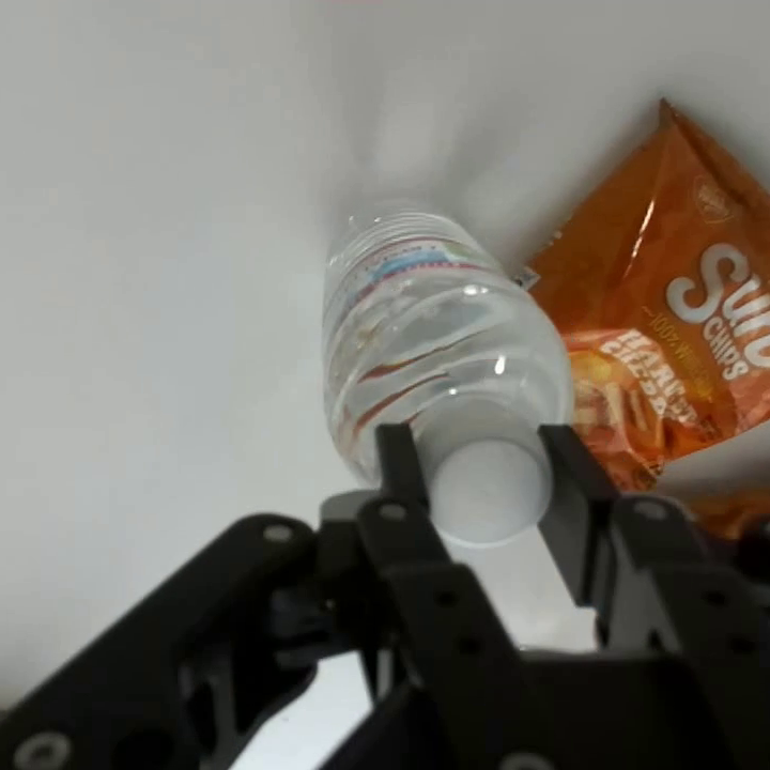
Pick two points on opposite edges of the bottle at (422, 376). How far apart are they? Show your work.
Physical size ≈ 6.3 cm
Endpoints: (322, 376), (570, 376)
Size in pixels = 570 - 322 = 248 px
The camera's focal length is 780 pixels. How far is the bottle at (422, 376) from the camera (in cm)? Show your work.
Distance from the camera = focal length × physical size / size in pixels = 780 × 6.3 / 248 = 19.8 cm
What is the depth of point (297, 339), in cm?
35.8
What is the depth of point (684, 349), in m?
0.311
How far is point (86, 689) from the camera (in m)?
0.088
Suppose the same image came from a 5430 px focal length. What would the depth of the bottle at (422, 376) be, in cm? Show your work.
Distance from the camera = focal length × physical size / size in pixels = 5430 × 6.3 / 248 = 137.9 cm
